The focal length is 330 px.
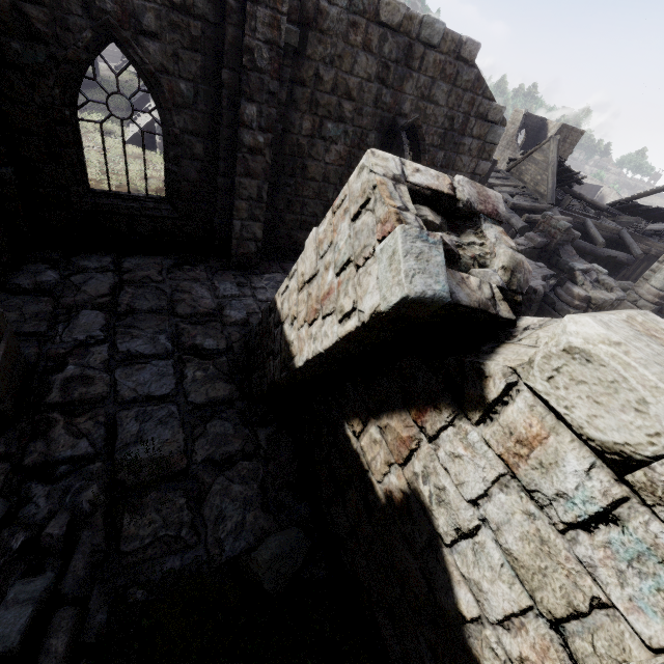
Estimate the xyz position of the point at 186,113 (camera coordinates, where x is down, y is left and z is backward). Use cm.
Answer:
(-446, 298, -679)

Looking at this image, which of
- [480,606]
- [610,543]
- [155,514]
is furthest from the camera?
[155,514]

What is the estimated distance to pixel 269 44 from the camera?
6172 mm

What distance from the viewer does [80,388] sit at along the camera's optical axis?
503 centimetres

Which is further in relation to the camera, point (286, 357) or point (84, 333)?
point (84, 333)

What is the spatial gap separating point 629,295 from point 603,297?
4598mm

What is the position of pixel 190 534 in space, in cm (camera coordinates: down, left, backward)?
(244, 171, -400)

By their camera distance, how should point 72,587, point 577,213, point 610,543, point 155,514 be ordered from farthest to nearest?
1. point 577,213
2. point 155,514
3. point 72,587
4. point 610,543

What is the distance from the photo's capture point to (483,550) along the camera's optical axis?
2186 mm

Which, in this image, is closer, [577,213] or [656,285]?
[656,285]

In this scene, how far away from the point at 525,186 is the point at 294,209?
20.8m

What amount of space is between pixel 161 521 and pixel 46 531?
1.09 m

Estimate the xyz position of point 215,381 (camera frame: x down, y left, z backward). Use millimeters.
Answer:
(853, 2020, -5746)

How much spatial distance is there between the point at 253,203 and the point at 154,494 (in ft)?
20.3

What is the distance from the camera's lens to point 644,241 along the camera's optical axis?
20.2 m

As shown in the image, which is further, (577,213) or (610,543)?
(577,213)

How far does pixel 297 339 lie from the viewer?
358cm

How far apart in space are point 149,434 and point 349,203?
4.27 m

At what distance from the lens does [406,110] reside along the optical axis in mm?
8492

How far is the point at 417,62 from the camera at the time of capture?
25.7 feet

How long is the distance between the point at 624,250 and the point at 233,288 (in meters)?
24.4

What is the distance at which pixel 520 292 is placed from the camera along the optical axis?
2637 mm

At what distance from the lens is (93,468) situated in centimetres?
427
